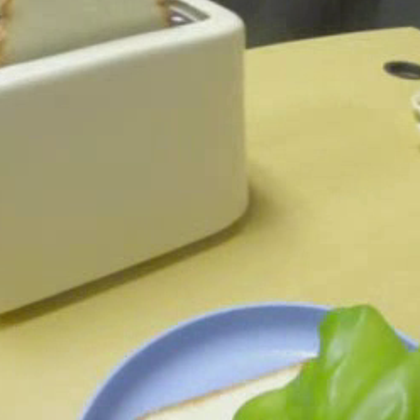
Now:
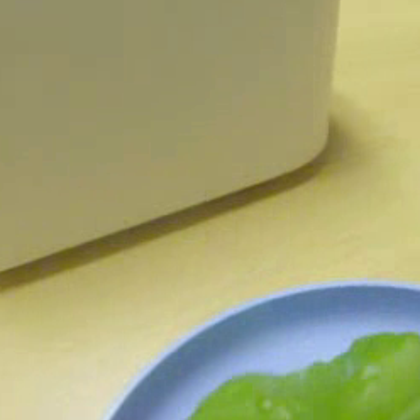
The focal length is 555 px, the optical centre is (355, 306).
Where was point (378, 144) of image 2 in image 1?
[291, 202]
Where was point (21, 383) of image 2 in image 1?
[28, 392]
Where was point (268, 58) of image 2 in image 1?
[195, 147]
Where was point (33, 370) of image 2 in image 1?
[37, 382]
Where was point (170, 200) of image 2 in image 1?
[132, 255]
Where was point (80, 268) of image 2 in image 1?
[68, 308]
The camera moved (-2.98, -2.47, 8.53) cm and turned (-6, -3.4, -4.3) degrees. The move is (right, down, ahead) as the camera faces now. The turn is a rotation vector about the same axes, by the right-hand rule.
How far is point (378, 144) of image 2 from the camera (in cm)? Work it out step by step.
Same point in image 1: (291, 202)
Lens distortion: too large to triangulate
Estimated depth ≈ 32.0 cm
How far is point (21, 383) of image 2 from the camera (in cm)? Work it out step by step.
Same point in image 1: (28, 392)
Lens distortion: too large to triangulate
Estimated depth ≈ 20.9 cm
